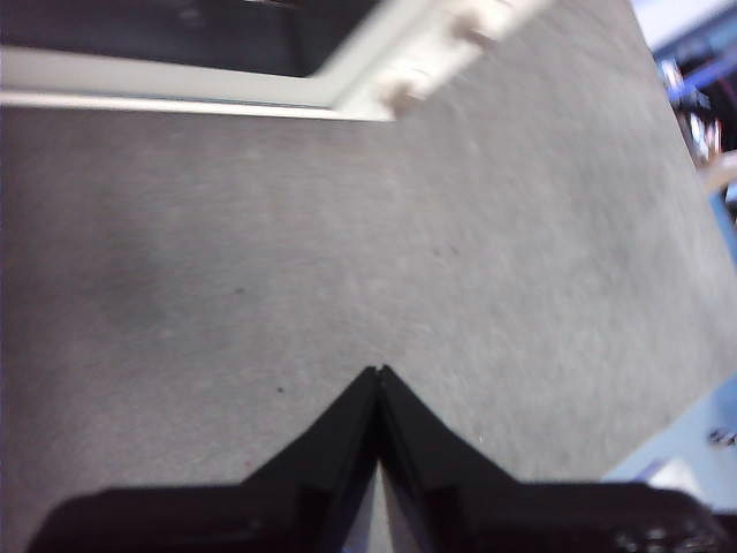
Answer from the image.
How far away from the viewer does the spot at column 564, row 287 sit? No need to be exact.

56 cm

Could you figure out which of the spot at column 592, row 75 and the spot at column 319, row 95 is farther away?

the spot at column 592, row 75

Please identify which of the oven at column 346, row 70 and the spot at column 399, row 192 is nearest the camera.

the oven at column 346, row 70

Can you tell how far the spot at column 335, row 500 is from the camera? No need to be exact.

8 cm

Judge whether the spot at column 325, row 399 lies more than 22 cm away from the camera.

yes

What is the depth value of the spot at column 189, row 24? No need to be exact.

27 cm

